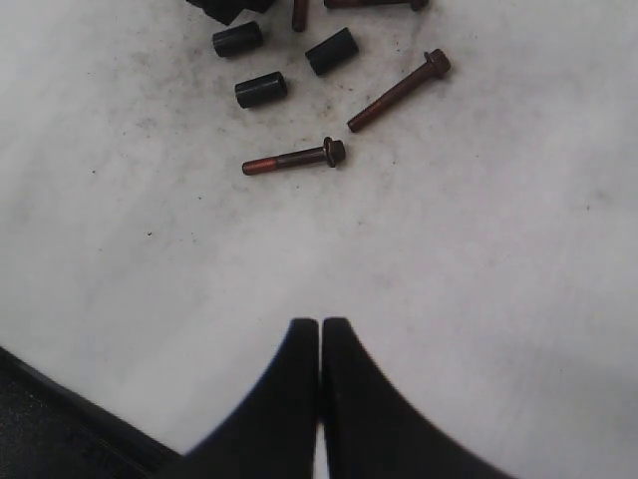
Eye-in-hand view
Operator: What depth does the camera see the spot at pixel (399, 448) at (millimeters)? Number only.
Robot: 66
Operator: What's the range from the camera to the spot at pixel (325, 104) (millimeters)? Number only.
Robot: 343
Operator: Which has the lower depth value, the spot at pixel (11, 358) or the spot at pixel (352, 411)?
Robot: spot at pixel (352, 411)
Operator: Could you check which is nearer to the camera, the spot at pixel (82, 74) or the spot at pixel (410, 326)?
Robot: spot at pixel (410, 326)
